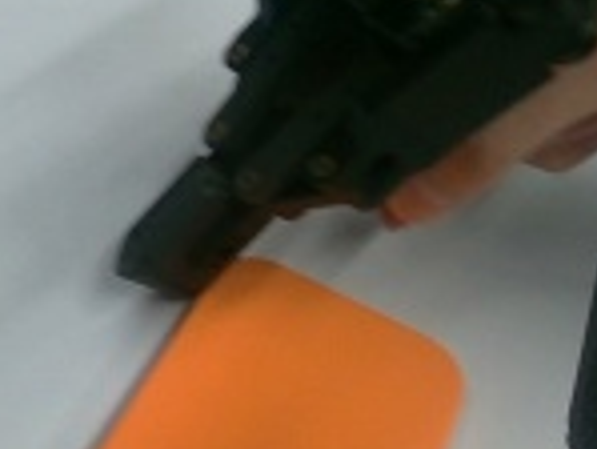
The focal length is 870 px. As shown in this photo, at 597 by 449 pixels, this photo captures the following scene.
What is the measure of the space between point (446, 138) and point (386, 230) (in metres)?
0.090

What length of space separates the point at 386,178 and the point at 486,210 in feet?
0.354

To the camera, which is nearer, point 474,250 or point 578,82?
point 578,82

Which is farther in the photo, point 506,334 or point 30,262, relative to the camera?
point 506,334

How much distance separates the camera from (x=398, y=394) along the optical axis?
237 millimetres

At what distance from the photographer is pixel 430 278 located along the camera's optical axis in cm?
28.6

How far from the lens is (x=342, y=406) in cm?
23.0

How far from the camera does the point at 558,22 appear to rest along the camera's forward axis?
0.634 ft

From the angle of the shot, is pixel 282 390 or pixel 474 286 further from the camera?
pixel 474 286

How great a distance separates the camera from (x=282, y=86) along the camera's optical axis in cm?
22.4

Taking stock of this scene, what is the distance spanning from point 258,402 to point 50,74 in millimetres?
153

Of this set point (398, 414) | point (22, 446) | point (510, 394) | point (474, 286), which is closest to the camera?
point (22, 446)

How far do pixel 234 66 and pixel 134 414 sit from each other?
95 mm

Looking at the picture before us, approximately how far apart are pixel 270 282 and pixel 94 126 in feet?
0.297

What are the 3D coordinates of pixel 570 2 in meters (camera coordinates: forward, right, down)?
(0.194, 0.054, -0.045)

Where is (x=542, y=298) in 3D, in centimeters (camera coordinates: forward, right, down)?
(29.2, 7.4, 2.3)

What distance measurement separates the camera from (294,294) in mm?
251

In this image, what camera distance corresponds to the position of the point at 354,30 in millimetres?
213

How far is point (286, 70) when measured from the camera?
22.3 cm

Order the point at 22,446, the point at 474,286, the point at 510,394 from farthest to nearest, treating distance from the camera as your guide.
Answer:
the point at 474,286 > the point at 510,394 > the point at 22,446

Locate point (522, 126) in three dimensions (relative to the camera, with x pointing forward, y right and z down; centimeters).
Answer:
(22.2, 5.1, -2.3)

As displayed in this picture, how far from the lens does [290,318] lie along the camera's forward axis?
0.803 feet

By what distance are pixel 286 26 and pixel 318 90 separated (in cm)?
2.3
